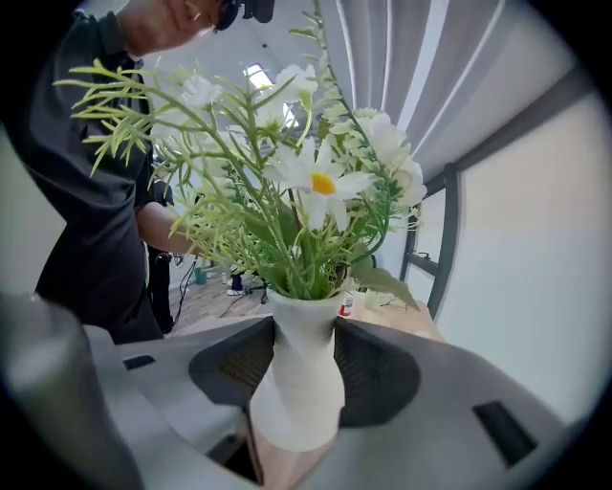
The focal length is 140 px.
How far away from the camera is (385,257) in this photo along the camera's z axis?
1795 mm

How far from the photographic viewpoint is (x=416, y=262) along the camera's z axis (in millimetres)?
1394

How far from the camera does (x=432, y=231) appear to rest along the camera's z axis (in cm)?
115.5

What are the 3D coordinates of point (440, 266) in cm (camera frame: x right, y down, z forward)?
(105.8, 14.8, 89.0)

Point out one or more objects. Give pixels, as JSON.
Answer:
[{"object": "white vase", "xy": [298, 375]}]

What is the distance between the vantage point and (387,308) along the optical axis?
682mm

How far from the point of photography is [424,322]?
54.8cm

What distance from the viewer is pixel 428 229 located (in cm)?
123.5

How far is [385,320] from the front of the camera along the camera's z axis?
0.592 m

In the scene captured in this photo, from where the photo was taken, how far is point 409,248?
5.296ft
